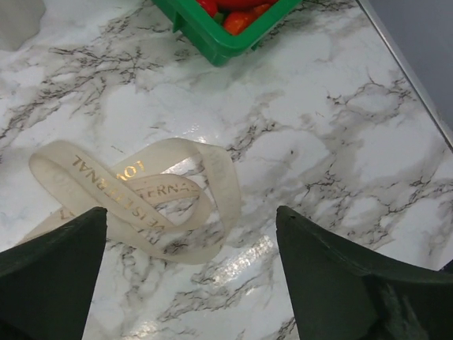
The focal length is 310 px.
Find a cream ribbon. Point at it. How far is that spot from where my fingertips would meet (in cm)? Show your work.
Where the fingertips would meet: pixel (189, 215), depth ≈ 14.9 cm
Cream ribbon: pixel (75, 179), depth ≈ 25.9 cm
Forward = object depth − fingertip depth = 25.9 − 14.9 = 11.0 cm
Right of the fingertips ≈ -10.1 cm
Down from the fingertips ≈ -1.5 cm
Straight-line distance = √(forward² + right² + down²) = √(11.0² + (-10.1)² + (-1.5)²) = 15.0 cm
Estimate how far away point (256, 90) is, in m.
0.294
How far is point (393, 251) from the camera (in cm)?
29.4
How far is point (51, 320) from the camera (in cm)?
9.5
